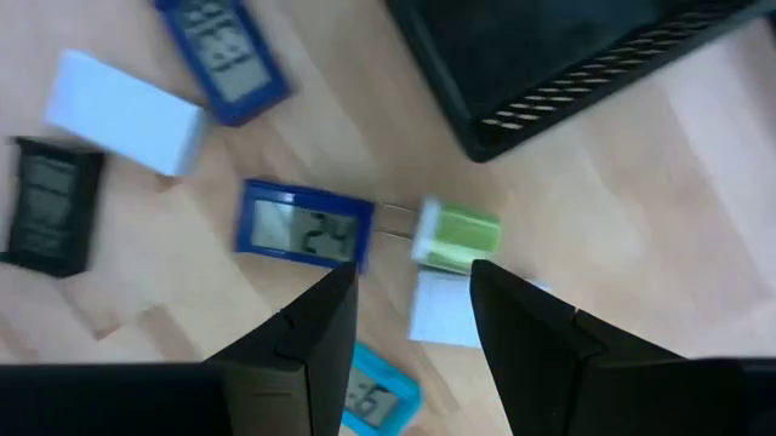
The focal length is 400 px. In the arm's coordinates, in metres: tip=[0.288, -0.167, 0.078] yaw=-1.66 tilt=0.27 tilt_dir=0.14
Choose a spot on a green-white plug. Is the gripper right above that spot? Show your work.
Green-white plug: pixel (455, 235)
Going straight down, the gripper lands at: (420, 245)
Error right in the picture ~ 0.015 m
Error up in the picture ~ 0.004 m
Picture right, in the arm's axes = (cos(yaw), sin(yaw)) = (cos(-1.66), sin(-1.66)) = (-0.089, -0.996)
Picture up, in the arm's axes = (-sin(yaw), cos(yaw)) = (0.996, -0.089)
Move = error right * picture right + error up * picture up = 0.015 * (-0.089, -0.996) + 0.004 * (0.996, -0.089) = (0.003, -0.015) m
Goal = tip + move = (0.288, -0.167) + (0.003, -0.015) = (0.291, -0.182) m
Length of the move = sqrt(0.003**2 + (-0.015)**2) = 0.015 m
Lined up (within 0.02 m)? 0.015 < 0.02, so yes
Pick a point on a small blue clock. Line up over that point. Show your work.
Small blue clock: pixel (303, 227)
Going straight down, the gripper lands at: (420, 245)
Error right in the picture ~ -0.056 m
Error up in the picture ~ 0.006 m
Picture right, in the arm's axes = (cos(yaw), sin(yaw)) = (cos(-1.66), sin(-1.66)) = (-0.089, -0.996)
Picture up, in the arm's axes = (-sin(yaw), cos(yaw)) = (0.996, -0.089)
Move = error right * picture right + error up * picture up = -0.056 * (-0.089, -0.996) + 0.006 * (0.996, -0.089) = (0.011, 0.055) m
Goal = tip + move = (0.288, -0.167) + (0.011, 0.055) = (0.299, -0.112) m
Length of the move = sqrt(0.011**2 + 0.055**2) = 0.056 m
Lined up before moving (within 0.02 m)? 0.056 >= 0.02, so no
